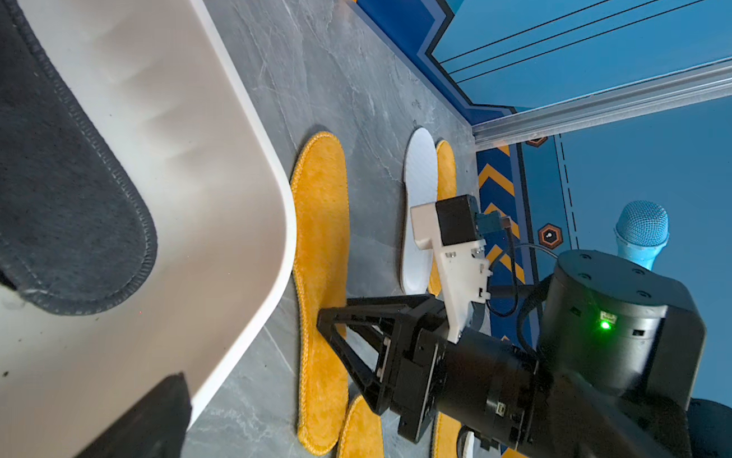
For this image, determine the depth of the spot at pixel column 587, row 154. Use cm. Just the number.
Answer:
70.2
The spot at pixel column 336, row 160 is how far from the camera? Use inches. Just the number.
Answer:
14.0
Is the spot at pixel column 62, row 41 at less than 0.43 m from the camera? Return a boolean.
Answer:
True
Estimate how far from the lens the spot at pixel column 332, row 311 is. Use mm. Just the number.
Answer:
306
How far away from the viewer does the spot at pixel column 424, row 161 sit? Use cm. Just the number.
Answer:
50.6
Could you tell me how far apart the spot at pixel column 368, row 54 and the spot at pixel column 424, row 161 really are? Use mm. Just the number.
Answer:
153
